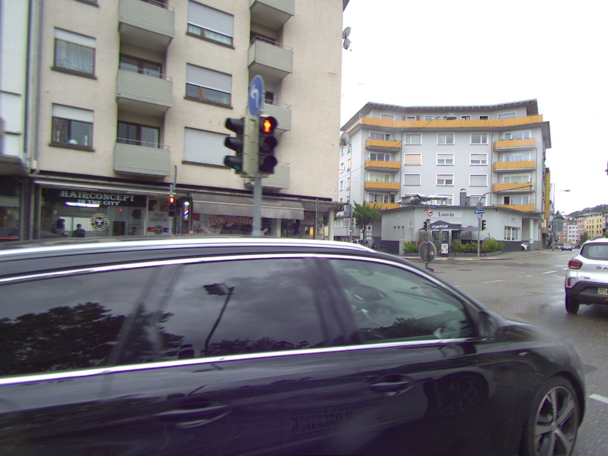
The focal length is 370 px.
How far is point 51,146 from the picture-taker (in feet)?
50.2

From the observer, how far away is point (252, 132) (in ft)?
18.7

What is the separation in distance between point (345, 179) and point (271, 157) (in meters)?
53.0

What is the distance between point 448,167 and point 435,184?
2.95 meters

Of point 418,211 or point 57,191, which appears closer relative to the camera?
point 57,191

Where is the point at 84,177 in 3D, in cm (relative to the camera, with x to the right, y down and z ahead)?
(-872, -193, 1566)

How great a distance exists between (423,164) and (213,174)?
4000 cm

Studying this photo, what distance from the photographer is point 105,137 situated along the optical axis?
637 inches

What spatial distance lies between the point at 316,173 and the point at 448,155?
119 feet

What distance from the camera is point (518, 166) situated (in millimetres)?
47737

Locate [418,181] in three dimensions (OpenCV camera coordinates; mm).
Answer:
(16213, -6249, 51861)

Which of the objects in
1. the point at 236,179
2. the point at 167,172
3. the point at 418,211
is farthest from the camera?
the point at 418,211

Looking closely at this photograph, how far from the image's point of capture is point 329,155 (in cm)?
2170

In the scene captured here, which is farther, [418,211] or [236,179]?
[418,211]

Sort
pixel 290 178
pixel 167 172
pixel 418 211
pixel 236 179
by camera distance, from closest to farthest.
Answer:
pixel 167 172
pixel 236 179
pixel 290 178
pixel 418 211

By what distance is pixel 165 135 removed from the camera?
56.8ft

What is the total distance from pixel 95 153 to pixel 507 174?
4934 cm

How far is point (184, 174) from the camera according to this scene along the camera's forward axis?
58.1ft

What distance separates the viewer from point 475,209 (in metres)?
30.3

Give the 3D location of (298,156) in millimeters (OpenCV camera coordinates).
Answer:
(-294, -3761, 20720)

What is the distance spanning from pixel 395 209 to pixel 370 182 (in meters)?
11.4

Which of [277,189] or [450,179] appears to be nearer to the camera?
[277,189]

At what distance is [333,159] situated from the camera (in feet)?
71.8
